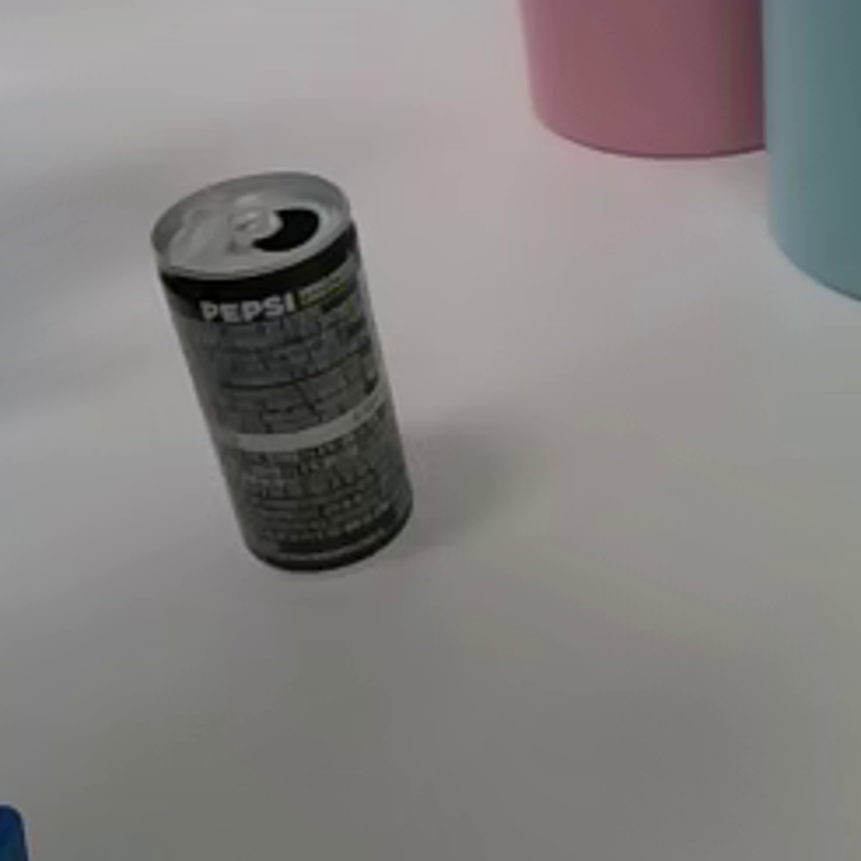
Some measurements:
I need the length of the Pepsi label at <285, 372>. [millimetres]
close to 111 millimetres
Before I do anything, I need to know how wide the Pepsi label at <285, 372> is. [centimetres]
Approximately 5 centimetres.
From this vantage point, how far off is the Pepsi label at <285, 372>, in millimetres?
The Pepsi label at <285, 372> sits about 352 millimetres away.
